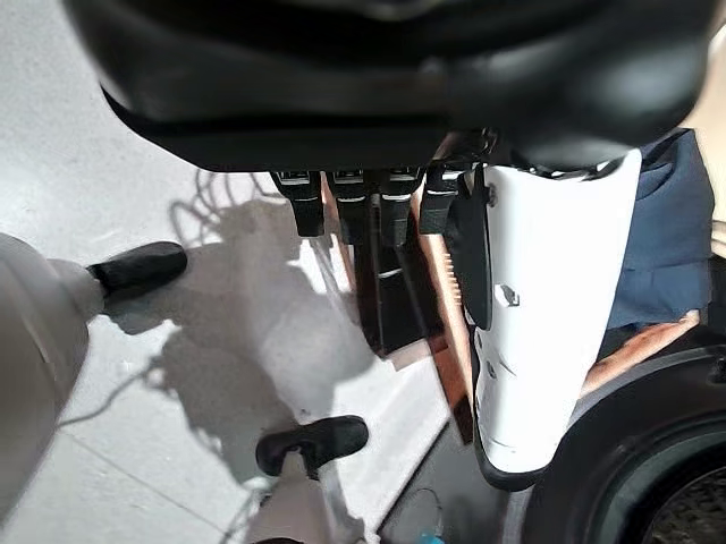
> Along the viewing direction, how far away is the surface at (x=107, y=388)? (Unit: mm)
523
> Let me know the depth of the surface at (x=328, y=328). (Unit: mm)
614
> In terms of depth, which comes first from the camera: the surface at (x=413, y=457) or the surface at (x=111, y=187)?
surface at (x=111, y=187)
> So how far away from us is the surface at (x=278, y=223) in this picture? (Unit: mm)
587
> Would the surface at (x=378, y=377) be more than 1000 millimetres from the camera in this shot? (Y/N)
N
